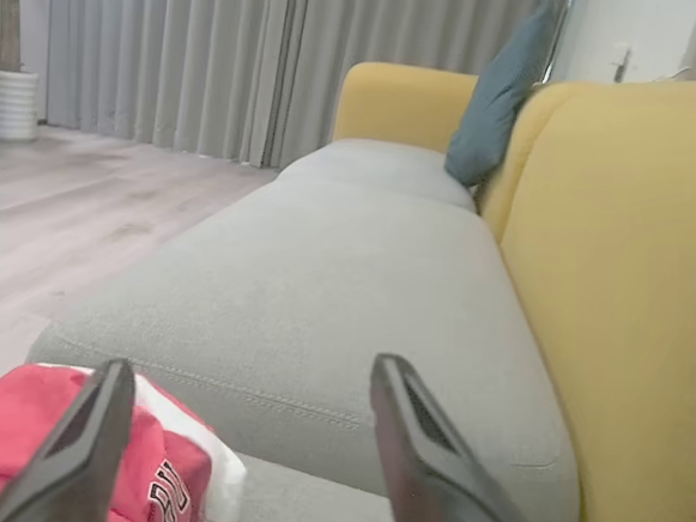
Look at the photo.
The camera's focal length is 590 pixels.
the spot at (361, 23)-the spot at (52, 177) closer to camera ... the spot at (52, 177)
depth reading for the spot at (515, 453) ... 1.8ft
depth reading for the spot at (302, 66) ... 11.9ft
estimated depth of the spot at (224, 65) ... 11.9ft
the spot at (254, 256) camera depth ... 2.6ft
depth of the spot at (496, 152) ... 5.5ft
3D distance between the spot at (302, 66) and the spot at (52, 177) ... 5.5ft
